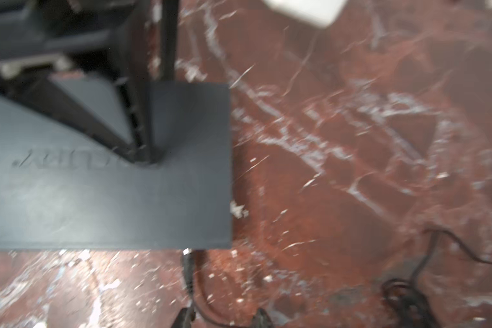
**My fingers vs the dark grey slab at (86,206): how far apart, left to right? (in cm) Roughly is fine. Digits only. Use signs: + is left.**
+8

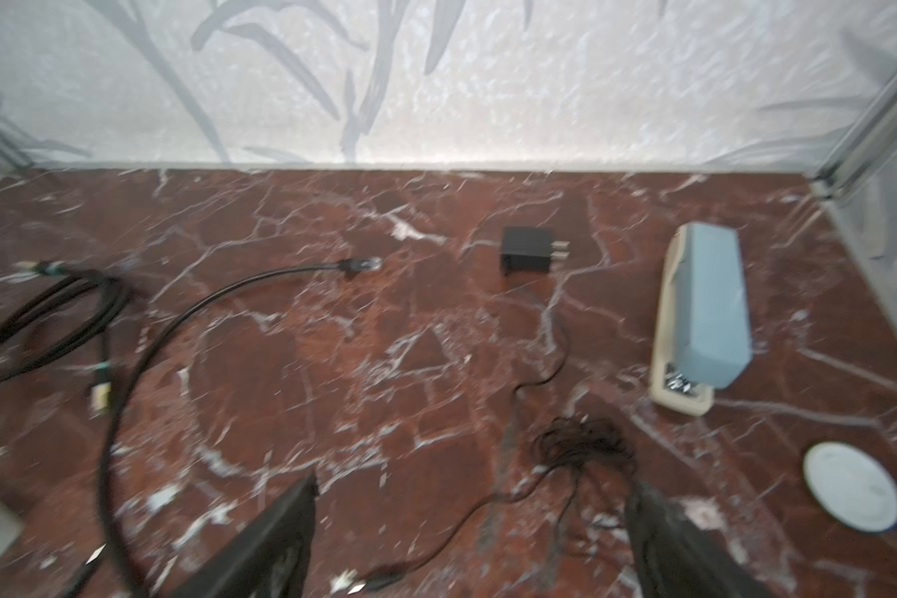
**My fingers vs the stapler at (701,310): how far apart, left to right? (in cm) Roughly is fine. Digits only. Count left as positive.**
-16

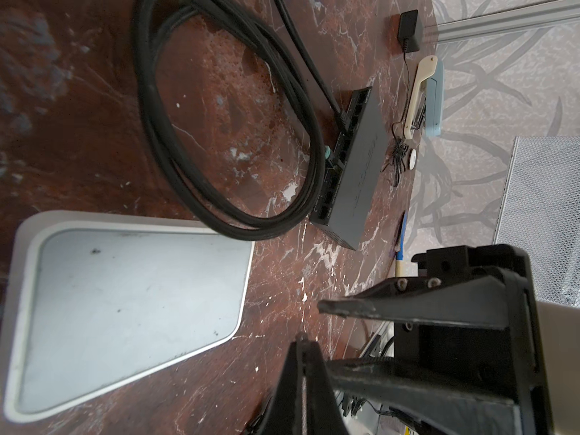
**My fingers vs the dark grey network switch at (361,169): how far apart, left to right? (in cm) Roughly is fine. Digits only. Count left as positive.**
-7

